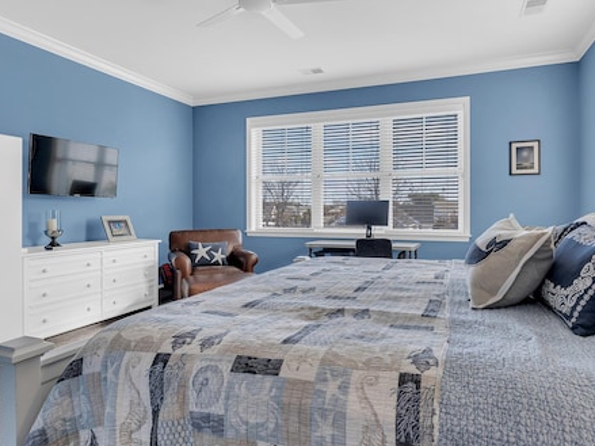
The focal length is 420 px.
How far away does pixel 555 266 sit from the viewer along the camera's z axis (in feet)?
4.96

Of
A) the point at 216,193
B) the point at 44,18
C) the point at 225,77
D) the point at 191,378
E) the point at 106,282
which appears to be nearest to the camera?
the point at 191,378

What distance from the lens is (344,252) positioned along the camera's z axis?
15.6 ft

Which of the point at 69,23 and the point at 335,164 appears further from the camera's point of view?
the point at 335,164

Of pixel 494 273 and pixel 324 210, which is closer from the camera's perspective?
pixel 494 273

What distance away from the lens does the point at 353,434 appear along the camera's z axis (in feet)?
2.90

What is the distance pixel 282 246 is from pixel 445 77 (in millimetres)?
2823

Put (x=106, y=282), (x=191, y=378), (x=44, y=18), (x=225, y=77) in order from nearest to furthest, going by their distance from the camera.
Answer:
(x=191, y=378) < (x=44, y=18) < (x=106, y=282) < (x=225, y=77)

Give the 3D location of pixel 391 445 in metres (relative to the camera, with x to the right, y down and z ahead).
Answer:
(0.19, 0.46, 0.85)

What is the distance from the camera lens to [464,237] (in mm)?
4614

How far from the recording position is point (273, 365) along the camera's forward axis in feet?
3.36

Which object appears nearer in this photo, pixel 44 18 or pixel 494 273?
pixel 494 273

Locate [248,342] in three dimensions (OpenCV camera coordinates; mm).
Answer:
(-130, 321, 1123)

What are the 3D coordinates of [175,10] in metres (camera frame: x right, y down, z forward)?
(-0.96, -1.68, 3.32)

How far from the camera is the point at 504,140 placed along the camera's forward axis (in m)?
4.42

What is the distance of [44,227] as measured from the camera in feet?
13.0

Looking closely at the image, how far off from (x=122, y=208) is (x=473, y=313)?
4.34 m

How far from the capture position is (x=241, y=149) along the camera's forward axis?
224 inches

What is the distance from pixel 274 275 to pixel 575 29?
3509mm

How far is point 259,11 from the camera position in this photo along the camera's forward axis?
2.75 metres

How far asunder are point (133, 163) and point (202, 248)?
4.42 feet

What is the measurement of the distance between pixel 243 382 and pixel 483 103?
14.5ft

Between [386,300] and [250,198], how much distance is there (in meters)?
4.21
